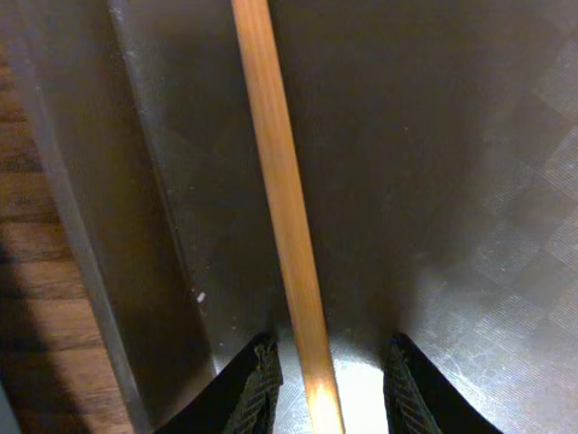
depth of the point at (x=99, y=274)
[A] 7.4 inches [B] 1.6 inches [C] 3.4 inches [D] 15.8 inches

[C]

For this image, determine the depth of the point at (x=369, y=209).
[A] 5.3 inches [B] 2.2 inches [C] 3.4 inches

[C]

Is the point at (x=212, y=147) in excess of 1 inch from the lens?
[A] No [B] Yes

[B]

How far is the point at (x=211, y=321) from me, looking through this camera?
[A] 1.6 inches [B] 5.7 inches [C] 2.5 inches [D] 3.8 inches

[D]

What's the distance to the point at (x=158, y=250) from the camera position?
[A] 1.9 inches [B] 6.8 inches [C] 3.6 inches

[C]

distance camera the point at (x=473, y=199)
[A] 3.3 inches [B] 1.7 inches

[A]

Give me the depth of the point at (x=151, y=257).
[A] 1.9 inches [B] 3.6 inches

[B]

